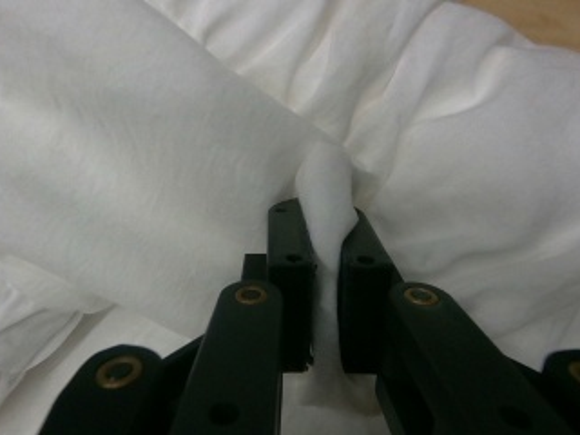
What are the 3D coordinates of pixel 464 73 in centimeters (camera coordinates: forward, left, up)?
(12.4, -5.4, 4.5)

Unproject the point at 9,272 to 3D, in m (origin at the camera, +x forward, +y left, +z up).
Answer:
(0.119, 0.088, -0.017)

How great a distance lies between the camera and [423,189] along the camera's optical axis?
4.43 inches

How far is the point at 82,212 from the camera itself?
0.117m

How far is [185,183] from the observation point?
120 mm

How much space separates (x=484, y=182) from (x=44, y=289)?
13.2 cm

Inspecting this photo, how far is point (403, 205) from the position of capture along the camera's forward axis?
0.114m

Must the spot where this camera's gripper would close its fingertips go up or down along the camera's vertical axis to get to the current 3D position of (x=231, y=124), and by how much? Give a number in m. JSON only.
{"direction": "up", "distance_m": 0.035}

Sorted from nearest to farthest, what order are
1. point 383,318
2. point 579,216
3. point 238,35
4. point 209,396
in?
point 209,396, point 383,318, point 579,216, point 238,35

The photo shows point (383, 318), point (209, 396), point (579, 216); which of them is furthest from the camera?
point (579, 216)

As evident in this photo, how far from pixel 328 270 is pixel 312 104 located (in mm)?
65

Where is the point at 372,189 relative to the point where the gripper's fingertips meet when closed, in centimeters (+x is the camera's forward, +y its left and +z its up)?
(0.7, -2.1, 1.5)

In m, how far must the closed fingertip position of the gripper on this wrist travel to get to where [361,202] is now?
0.022

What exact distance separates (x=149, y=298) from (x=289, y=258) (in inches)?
2.16

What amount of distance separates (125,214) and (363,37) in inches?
3.74

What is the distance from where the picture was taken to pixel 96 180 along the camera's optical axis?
11.8 centimetres

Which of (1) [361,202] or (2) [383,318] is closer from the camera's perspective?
(2) [383,318]

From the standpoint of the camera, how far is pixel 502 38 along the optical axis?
0.127 m

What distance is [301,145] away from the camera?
122 millimetres

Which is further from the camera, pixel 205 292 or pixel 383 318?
pixel 205 292

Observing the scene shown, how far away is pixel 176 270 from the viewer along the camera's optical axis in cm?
11.5

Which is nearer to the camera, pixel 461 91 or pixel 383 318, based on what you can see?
pixel 383 318

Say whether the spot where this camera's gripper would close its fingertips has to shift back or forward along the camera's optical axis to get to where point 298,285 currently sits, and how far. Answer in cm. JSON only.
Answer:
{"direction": "back", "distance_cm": 3.6}

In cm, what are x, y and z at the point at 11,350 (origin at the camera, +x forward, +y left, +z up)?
(11.6, 8.5, -4.1)

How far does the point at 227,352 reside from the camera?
57 millimetres

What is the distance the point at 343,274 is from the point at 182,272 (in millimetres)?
56
